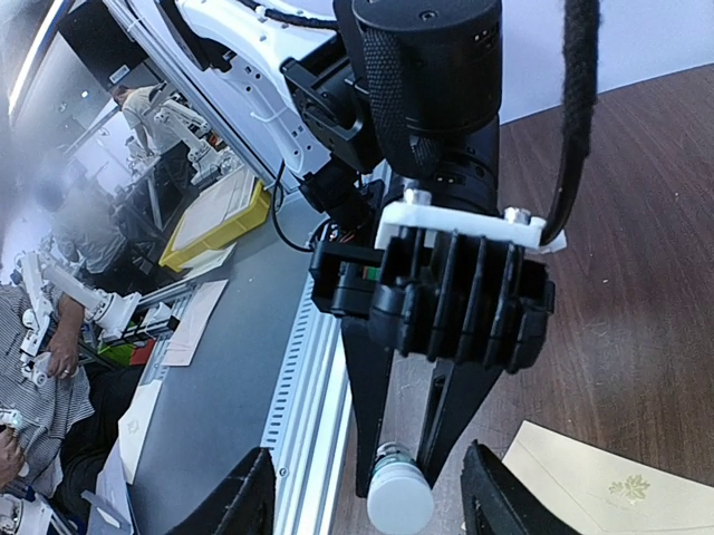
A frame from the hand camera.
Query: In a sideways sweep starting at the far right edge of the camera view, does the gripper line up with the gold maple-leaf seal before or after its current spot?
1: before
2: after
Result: 1
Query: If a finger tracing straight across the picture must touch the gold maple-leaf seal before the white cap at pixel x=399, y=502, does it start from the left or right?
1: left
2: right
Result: 2
